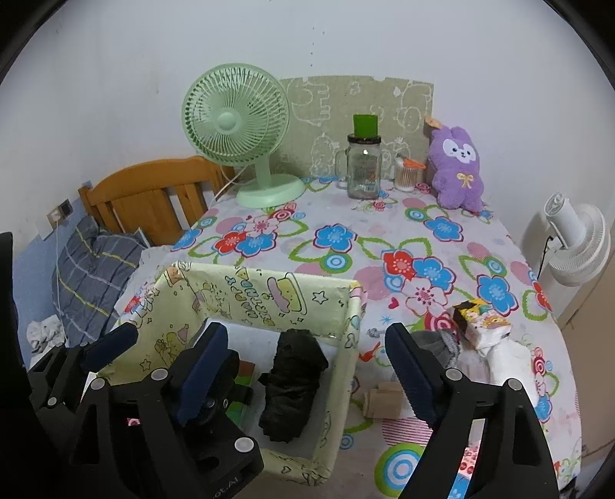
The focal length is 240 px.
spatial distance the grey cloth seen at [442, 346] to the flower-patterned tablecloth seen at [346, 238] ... 10 inches
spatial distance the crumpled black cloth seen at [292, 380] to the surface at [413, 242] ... 12 inches
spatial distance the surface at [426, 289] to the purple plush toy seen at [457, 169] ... 13 inches
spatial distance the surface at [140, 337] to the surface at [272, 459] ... 6 inches
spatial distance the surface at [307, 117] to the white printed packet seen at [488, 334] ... 23 inches
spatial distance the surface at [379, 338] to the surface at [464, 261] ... 8 inches
